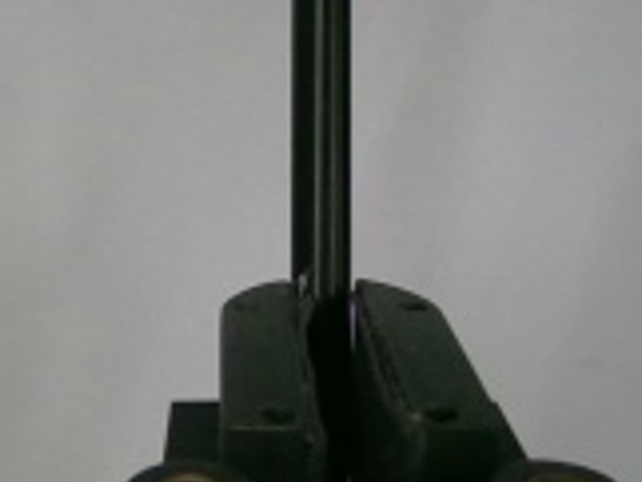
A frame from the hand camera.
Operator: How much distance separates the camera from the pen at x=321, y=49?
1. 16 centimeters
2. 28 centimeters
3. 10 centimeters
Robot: 3
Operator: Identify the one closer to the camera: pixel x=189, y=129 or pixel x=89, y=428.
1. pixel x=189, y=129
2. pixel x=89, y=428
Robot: 2
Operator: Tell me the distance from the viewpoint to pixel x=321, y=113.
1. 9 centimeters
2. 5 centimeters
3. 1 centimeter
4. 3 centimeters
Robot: 1
